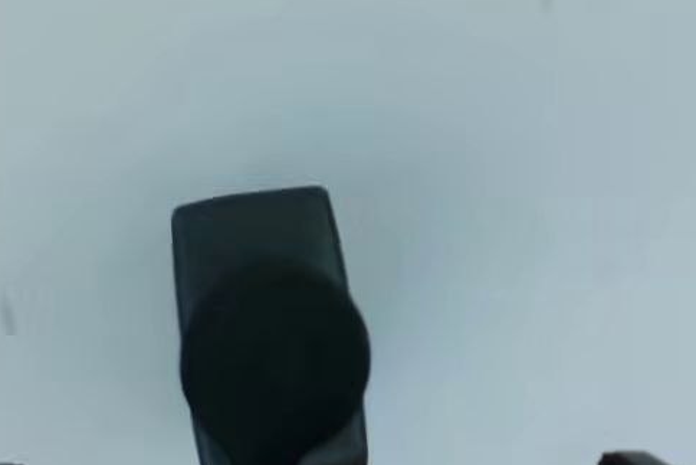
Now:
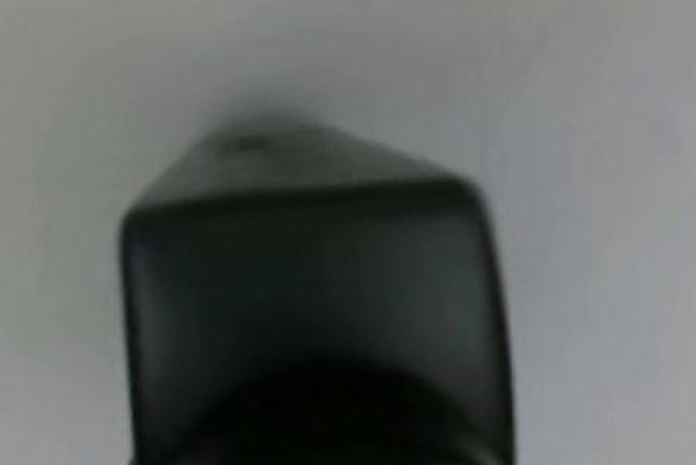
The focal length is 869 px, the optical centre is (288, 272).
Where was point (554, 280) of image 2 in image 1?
[448, 320]
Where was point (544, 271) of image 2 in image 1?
[441, 314]
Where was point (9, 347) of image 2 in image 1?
[101, 373]
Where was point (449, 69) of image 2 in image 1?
[372, 192]
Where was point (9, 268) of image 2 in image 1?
[104, 321]
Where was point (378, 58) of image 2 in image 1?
[330, 186]
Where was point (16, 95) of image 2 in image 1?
[113, 214]
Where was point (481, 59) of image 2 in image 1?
[390, 186]
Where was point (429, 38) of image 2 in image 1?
[359, 174]
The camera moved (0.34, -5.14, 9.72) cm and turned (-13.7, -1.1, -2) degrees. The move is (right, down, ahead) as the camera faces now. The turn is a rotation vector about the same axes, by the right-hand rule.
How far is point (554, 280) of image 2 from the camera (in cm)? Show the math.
Match in image 1: (448, 320)
Lens distortion: small
With the camera's turn undone = (448, 320) rotated by (13.7, 1.1, 2) degrees = (470, 116)
Disparity in y = 116 - 280 = -164 px
Pixels from centre = 116 - 272 = -156 px
Depth = (focal length * move down - pixels from centre * move ahead) / disparity = (869 * (-5.14) - (-156) * 9.72) / (-164) = (-4466.66 - (-1516.32)) / (-164) = -2950.34 / (-164) = 18.0 cm
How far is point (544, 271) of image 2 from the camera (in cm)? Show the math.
Match in image 1: (441, 314)
Lens distortion: small
With the camera's turn undone = (441, 314) rotated by (13.7, 1.1, 2) degrees = (463, 110)
Disparity in y = 110 - 271 = -161 px
Pixels from centre = 110 - 272 = -162 px
Depth = (focal length * move down - pixels from centre * move ahead) / disparity = (869 * (-5.14) - (-162) * 9.72) / (-161) = (-4466.66 - (-1574.64)) / (-161) = -2892.02 / (-161) = 18.0 cm
